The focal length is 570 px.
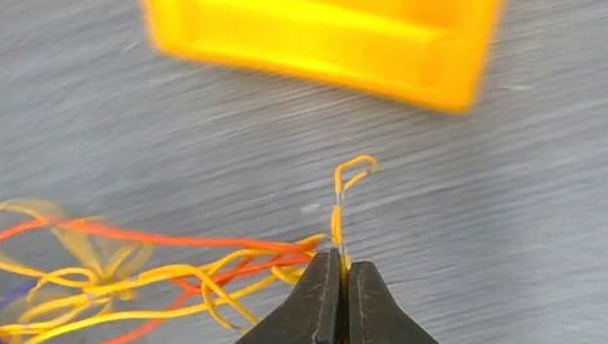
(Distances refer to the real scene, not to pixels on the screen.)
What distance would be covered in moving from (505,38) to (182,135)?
13.9 centimetres

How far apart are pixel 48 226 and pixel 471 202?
0.580 ft

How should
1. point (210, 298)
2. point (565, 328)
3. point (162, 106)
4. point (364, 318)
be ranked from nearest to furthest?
point (364, 318) → point (565, 328) → point (210, 298) → point (162, 106)

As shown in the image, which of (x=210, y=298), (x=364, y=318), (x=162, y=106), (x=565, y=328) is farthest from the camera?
(x=162, y=106)

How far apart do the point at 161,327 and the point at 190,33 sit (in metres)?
0.115

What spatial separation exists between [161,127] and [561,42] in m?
0.168

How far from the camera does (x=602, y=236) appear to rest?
0.677 feet

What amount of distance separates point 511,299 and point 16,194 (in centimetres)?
21.1

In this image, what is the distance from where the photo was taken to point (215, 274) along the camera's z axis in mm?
230

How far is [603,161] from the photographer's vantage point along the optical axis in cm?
21.2

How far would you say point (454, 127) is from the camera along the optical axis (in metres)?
0.226

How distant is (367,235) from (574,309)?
0.083 meters

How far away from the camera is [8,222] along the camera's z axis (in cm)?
25.4

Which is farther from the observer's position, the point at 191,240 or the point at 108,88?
the point at 108,88

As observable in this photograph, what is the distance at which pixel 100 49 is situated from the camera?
26.2cm

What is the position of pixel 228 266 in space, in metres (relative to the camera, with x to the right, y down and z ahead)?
(-0.030, 0.038, 0.231)

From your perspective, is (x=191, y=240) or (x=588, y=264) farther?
(x=191, y=240)

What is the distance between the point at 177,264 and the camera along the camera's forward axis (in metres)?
0.234

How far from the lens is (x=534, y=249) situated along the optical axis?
21.0 cm

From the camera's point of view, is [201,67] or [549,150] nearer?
[549,150]

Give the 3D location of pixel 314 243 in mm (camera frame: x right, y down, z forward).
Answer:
(5, 29, 227)

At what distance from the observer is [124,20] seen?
26.3cm

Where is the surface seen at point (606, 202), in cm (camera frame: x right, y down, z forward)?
(11.6, 1.2, 20.8)
